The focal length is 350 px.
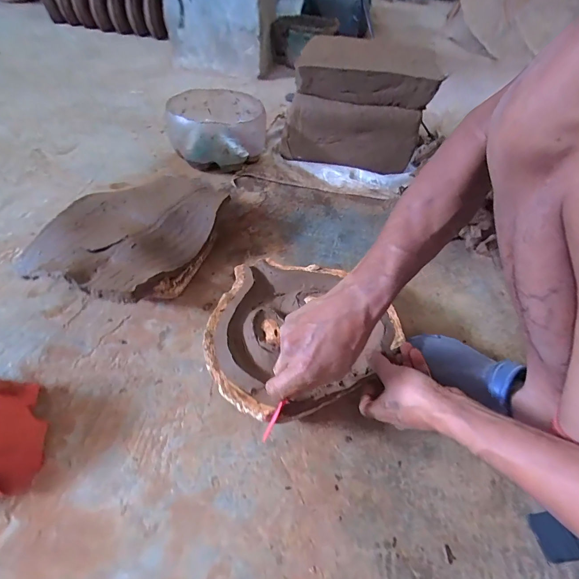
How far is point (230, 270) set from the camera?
2.151 ft

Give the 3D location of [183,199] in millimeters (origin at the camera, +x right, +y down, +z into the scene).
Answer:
(-201, -172, 666)

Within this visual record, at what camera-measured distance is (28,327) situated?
529 millimetres

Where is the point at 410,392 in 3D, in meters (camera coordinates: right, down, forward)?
(0.131, 0.111, 0.380)

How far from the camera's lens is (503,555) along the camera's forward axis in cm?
39.4

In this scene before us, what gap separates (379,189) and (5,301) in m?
0.797

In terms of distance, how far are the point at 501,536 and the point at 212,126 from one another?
0.850m

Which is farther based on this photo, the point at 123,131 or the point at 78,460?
the point at 123,131

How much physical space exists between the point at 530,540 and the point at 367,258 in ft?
1.239

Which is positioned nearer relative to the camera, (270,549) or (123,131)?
(270,549)

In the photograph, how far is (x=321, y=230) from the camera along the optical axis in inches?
29.96

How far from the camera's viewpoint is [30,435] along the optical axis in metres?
0.422

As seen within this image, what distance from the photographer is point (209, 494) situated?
1.344 feet

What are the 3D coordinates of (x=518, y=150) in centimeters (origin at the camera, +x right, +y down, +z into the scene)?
(14.7, -8.9, 22.6)

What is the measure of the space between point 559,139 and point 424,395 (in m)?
0.260

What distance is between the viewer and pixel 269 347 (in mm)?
480

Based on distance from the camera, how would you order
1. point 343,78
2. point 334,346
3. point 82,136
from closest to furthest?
point 334,346 < point 343,78 < point 82,136

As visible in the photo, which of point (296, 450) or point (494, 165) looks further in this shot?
point (296, 450)

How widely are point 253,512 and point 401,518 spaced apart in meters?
0.174

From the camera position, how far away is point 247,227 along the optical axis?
0.741 m

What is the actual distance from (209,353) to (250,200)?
445 millimetres

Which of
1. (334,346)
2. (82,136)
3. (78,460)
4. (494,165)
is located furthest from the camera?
(82,136)

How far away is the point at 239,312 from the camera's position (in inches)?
21.03
